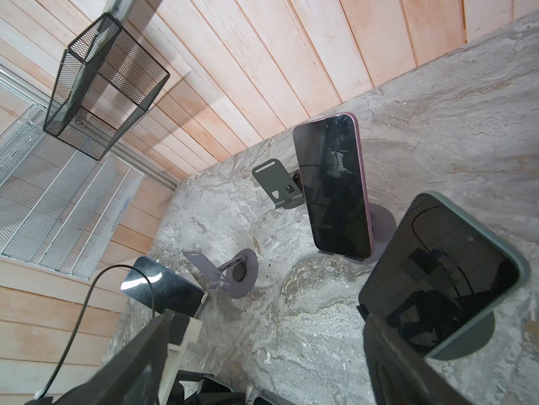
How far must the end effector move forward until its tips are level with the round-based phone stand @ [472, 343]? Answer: The round-based phone stand @ [472, 343]: 5.8 centimetres.
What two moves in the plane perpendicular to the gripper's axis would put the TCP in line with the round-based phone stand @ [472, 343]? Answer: Move 18.2 centimetres to the right and 10.6 centimetres down.
